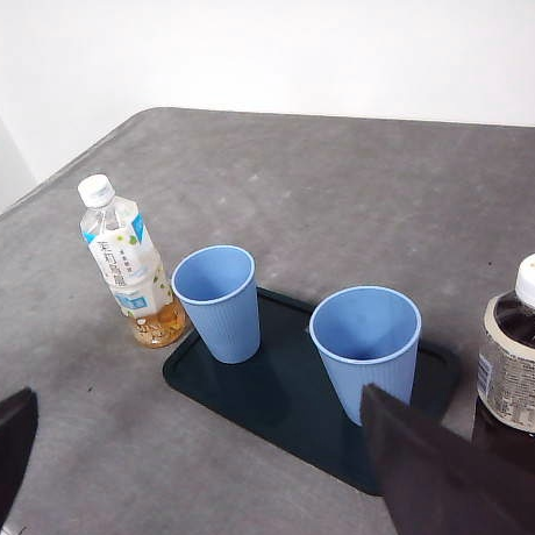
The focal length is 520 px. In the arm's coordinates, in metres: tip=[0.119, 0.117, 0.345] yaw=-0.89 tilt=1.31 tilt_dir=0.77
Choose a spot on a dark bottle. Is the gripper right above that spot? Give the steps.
Dark bottle: at (527, 362)
Spot straight below the gripper: below the picture
Offset right in the picture ~ 0.138 m
Offset up in the picture ~ 0.124 m
Picture right, in the arm's axes = (cos(yaw), sin(yaw)) = (cos(-0.89), sin(-0.89)) = (0.629, -0.777)
Picture up, in the arm's axes = (-sin(yaw), cos(yaw)) = (0.777, 0.629)
Move = offset right * picture right + offset up * picture up = 0.138 * (0.629, -0.777) + 0.124 * (0.777, 0.629) = (0.183, -0.029) m
New position = tip + move = (0.119, 0.117) + (0.183, -0.029) = (0.302, 0.088) m
Distance to move = sqrt(0.183**2 + (-0.029)**2) = 0.185 m
Lined up (within 0.02 m)? 0.185 >= 0.02, so no
